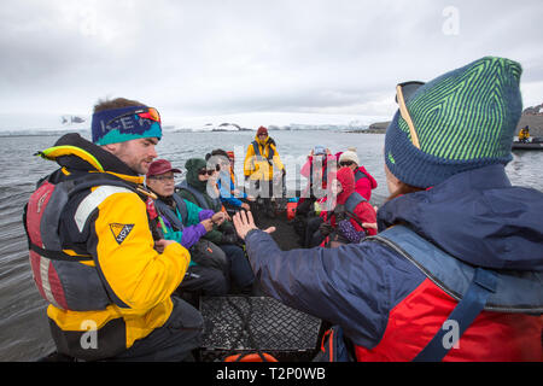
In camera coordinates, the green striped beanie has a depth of fifty-two centimetres.
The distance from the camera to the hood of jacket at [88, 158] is eighty-one centimetres.
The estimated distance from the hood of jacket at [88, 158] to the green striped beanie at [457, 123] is ninety-four centimetres.
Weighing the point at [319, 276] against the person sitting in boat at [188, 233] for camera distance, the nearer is the point at [319, 276].
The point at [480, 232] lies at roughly forty-six centimetres from the camera.
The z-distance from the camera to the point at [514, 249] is forty-six centimetres.
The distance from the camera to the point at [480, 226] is forty-six centimetres.
